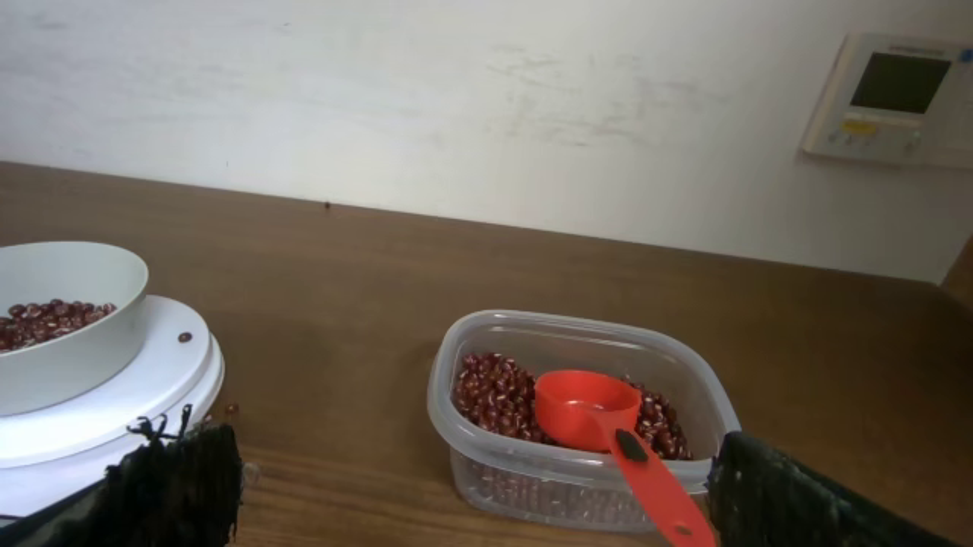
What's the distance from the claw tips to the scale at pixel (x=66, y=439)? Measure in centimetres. The scale at pixel (x=66, y=439) is 26.4 centimetres away.
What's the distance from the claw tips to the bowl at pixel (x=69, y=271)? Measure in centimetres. The bowl at pixel (x=69, y=271) is 34.3 centimetres away.
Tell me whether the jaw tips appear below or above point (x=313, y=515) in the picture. The jaw tips appear above point (x=313, y=515) in the picture.
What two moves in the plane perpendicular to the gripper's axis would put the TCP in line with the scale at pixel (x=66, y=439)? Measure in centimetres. The in-plane displacement from the gripper axis to the scale at pixel (x=66, y=439) amounts to 21.1 centimetres left and 10.8 centimetres down.
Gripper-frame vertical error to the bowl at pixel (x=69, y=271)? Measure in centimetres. For the arm to point straight at the bowl at pixel (x=69, y=271), its up/down shift in the end effector's frame is 5.8 centimetres down.
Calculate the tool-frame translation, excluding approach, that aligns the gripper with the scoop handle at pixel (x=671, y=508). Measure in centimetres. To center the scoop handle at pixel (x=671, y=508) on the tool axis, the gripper moves 6.8 centimetres right and 8.1 centimetres down.
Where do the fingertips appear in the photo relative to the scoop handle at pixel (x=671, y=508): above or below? The fingertips appear above the scoop handle at pixel (x=671, y=508) in the photo.
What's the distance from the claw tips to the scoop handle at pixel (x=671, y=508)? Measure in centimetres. The scoop handle at pixel (x=671, y=508) is 11.9 centimetres away.
